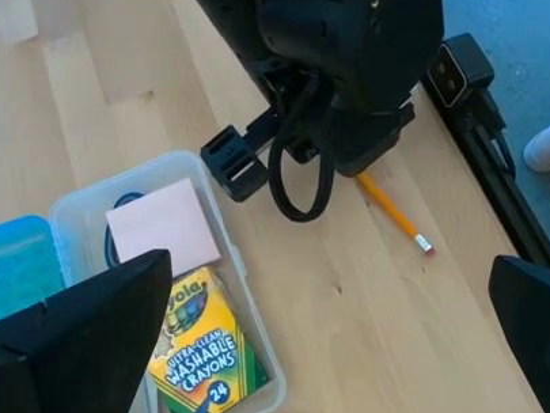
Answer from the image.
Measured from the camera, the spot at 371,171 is 38.3 cm away.
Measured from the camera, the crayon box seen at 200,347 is 32.1 cm away.
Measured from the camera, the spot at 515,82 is 121.2 cm away.
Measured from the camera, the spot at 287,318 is 35.5 cm away.
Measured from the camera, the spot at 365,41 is 17.6 cm away.
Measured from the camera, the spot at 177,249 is 36.1 cm away.
